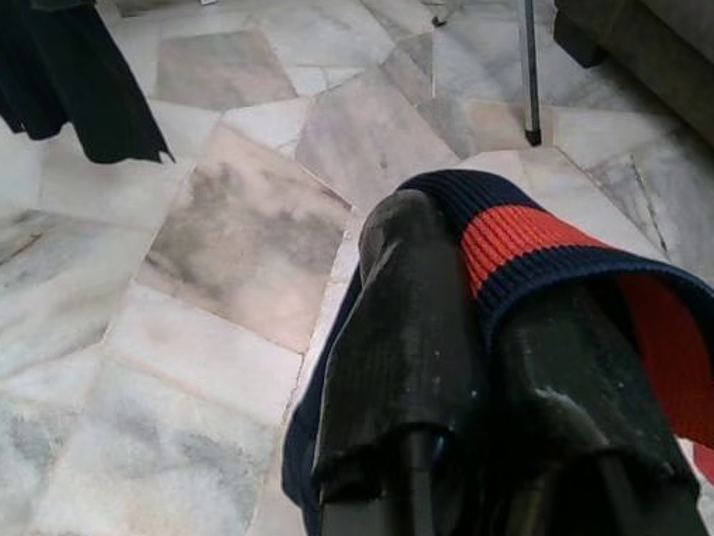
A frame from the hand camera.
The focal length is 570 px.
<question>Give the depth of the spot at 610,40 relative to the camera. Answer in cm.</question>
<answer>112.0cm</answer>
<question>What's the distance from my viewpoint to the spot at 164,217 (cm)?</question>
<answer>100.9cm</answer>
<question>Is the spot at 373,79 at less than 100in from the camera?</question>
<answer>yes</answer>
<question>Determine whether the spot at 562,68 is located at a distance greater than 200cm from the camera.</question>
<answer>no</answer>
